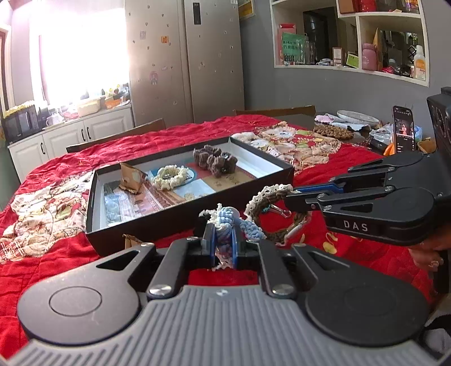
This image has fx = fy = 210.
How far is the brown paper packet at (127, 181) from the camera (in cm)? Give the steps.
True span ≈ 4.6 cm
Endpoints: (124, 190), (135, 167)
Span in the image = √((135 - 124)² + (190 - 167)²) = 25 px
Depth = focal length × true span / span in the image = 210 × 4.6 / 25 = 38.6 cm
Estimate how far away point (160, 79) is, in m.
1.36
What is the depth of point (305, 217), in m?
0.20
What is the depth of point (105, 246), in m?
0.22
